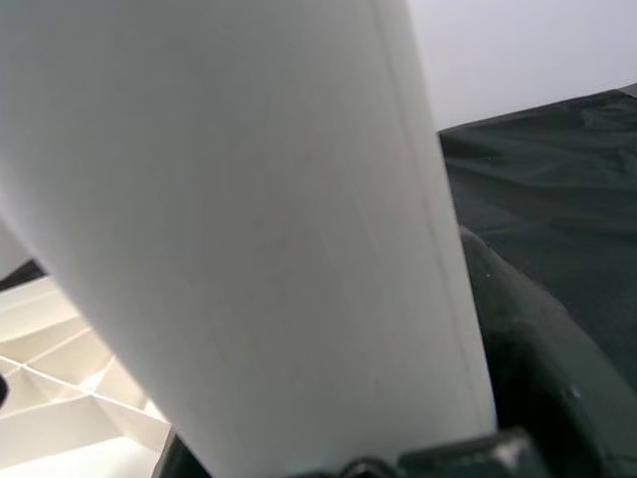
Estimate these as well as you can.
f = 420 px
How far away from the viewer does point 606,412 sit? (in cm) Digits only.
6.1

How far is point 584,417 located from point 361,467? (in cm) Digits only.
3.4

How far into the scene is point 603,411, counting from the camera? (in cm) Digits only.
6.1

